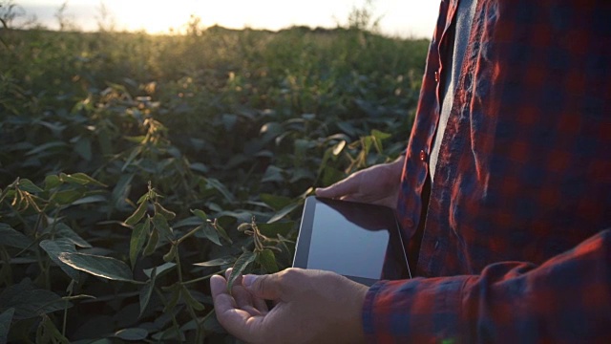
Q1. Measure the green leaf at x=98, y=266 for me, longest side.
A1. 0.10 m

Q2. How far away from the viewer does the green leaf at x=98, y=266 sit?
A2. 1.39 m

